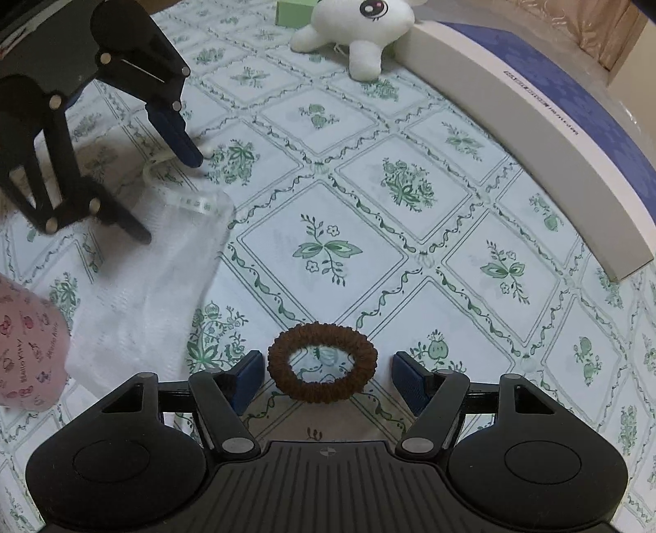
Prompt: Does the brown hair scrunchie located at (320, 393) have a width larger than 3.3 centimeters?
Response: yes

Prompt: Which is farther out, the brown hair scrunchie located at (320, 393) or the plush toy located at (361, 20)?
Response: the plush toy

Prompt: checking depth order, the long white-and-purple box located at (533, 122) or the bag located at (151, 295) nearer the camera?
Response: It looks like the bag is nearer.

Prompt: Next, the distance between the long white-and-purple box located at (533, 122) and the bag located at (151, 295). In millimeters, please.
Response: 329 millimeters or so.

